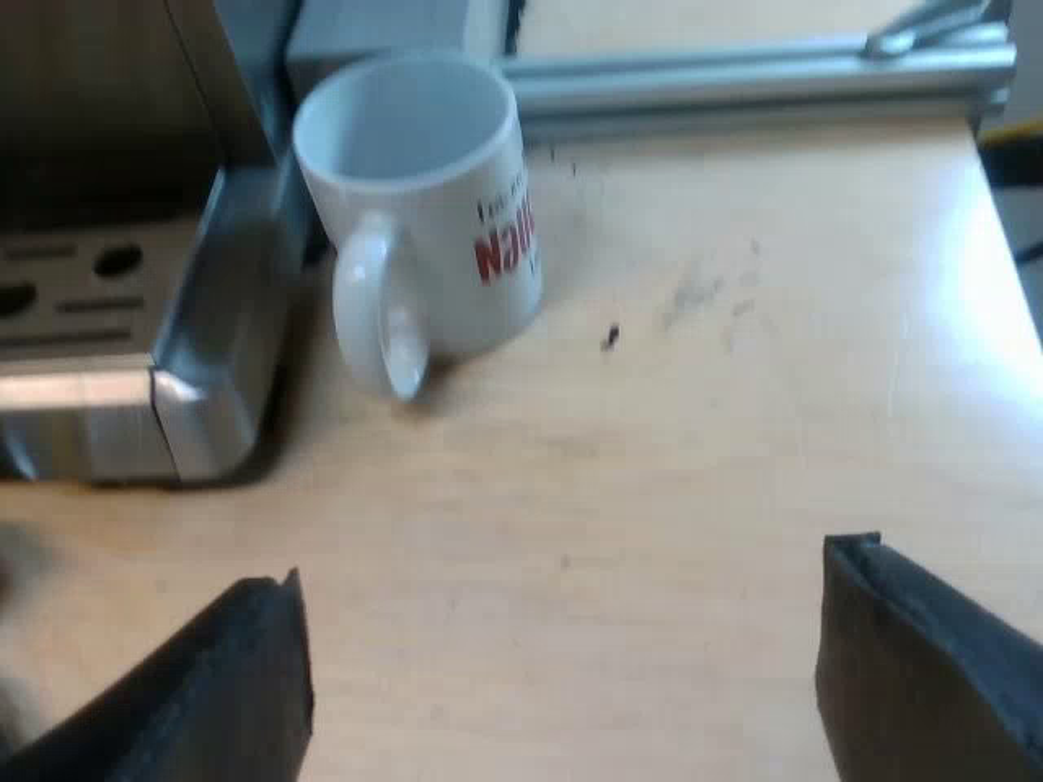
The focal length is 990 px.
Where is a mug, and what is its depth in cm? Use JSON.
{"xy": [434, 212], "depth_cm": 34.3}
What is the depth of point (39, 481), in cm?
37.7
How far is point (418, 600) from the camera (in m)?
0.339
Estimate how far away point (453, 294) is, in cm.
37.6
